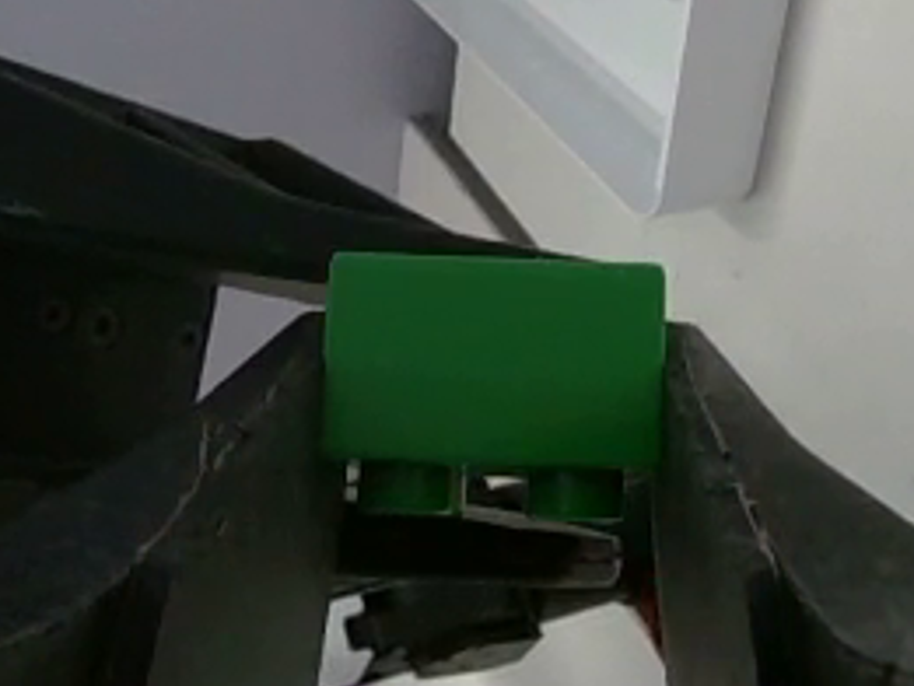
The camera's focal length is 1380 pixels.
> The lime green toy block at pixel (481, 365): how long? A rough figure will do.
31 millimetres
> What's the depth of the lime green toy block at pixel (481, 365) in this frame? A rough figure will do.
125 millimetres
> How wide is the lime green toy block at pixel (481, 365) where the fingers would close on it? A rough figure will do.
19 millimetres
